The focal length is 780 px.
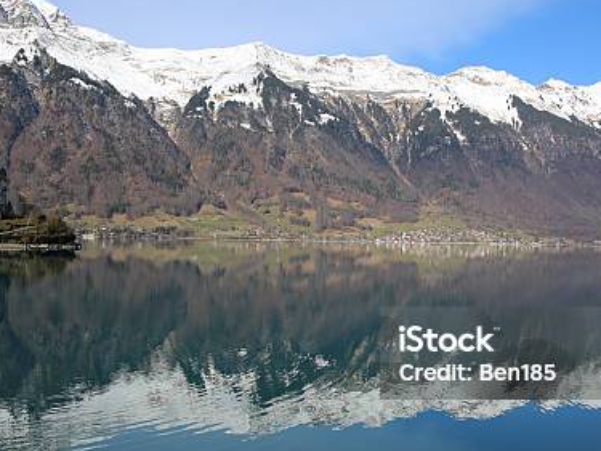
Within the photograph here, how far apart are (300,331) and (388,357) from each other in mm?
14564

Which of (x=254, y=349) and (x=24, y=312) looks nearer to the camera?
(x=254, y=349)

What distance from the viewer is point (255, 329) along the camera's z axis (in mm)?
74358

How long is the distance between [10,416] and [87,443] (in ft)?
20.6

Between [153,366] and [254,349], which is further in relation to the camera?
[254,349]

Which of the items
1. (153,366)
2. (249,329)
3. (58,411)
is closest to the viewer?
(58,411)

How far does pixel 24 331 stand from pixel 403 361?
32.0 m

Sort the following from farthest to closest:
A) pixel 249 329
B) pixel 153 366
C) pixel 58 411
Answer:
pixel 249 329, pixel 153 366, pixel 58 411

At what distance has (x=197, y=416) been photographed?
1565 inches

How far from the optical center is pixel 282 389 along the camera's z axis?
47696 millimetres

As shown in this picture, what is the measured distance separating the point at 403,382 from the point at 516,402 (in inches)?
308

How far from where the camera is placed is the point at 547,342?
7027cm

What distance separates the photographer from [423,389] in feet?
163

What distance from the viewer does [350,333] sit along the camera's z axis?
241ft

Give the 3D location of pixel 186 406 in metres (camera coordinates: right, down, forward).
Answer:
(-6.16, 9.83, 41.71)

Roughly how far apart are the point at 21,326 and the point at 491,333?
44.4m

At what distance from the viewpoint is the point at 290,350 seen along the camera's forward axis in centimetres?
6267

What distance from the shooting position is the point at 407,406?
44706 mm

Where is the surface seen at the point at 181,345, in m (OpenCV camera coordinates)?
(-9.69, 9.85, 63.02)

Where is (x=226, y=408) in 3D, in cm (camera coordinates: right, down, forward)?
(-401, 997, 4195)

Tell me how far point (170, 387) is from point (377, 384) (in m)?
13.4

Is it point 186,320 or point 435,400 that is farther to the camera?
point 186,320

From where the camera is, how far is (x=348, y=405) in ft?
145
